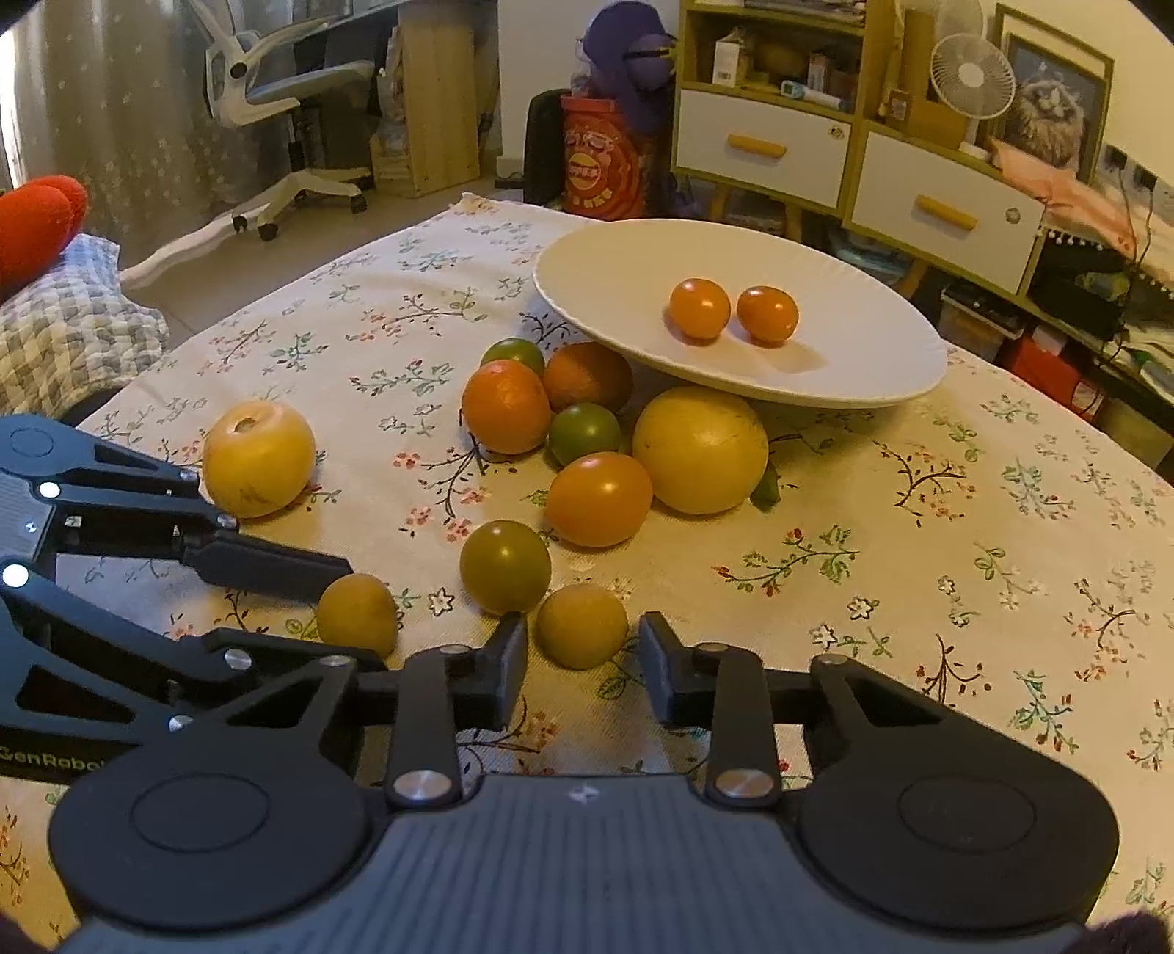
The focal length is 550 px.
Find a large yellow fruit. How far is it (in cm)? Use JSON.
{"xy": [703, 448], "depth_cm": 18.3}
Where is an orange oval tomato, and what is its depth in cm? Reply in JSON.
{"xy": [601, 498], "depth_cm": 17.6}
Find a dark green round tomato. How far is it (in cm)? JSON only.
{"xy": [585, 428], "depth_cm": 20.4}
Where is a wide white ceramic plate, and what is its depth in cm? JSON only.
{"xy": [862, 346], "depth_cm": 25.1}
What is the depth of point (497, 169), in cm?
158.0
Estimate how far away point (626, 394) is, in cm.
22.1
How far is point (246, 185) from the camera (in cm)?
148.4
